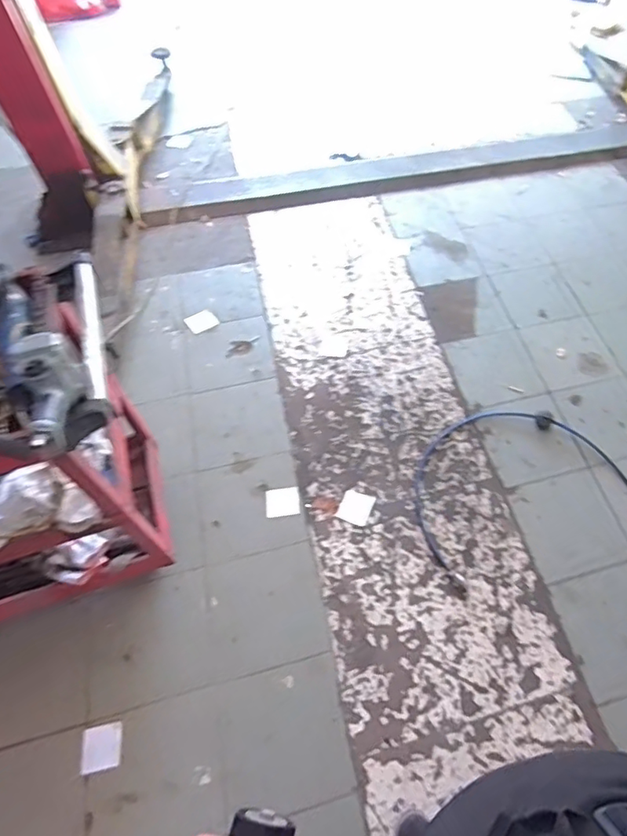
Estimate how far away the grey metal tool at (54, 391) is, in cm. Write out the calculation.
Opposite edges: (41, 331), (70, 450)
Actual span across the line of sight ≈ 18.2 cm
Span in pixels = √((70 - 41)² + (450 - 331)²) = 122 px
Focal length ≈ 530 px
Distance from the camera = focal length · actual span / span in pixels = 530 · 18.2 / 122 = 79.1 cm
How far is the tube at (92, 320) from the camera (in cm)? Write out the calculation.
Opposite edges: (84, 258), (98, 400)
Actual span across the line of sight ≈ 25.2 cm
Span in pixels = √((98 - 84)² + (400 - 258)²) = 143 px
Distance from the camera = focal length · actual span / span in pixels = 530 · 25.2 / 143 = 93.4 cm
